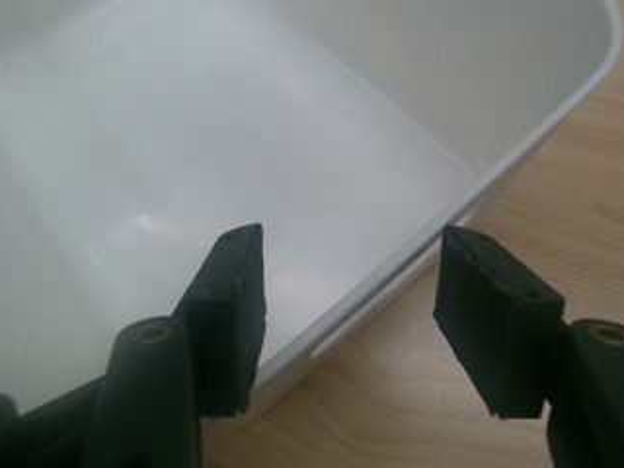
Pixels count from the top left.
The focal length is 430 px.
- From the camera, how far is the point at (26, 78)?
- 24.5 centimeters
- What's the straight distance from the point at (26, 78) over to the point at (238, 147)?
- 13.6 centimeters
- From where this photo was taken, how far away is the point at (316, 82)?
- 23.8 centimeters
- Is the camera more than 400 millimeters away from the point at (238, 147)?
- Nope
